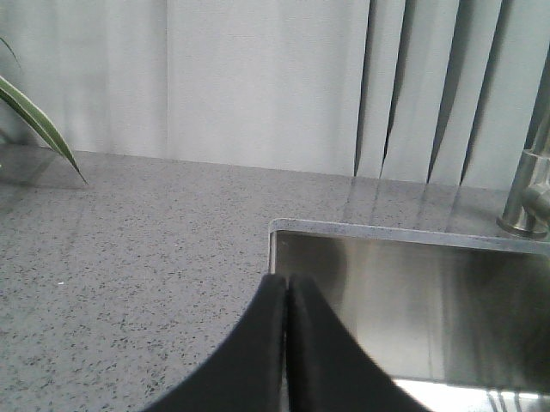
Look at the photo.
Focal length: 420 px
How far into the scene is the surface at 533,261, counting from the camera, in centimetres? 47.4 centimetres
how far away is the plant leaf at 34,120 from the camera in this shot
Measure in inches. 17.6 inches
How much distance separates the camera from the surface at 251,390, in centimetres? 6.1 centimetres
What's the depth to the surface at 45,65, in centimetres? 56.1 centimetres
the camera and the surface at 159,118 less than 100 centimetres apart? Yes
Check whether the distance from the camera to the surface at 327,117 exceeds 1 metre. No
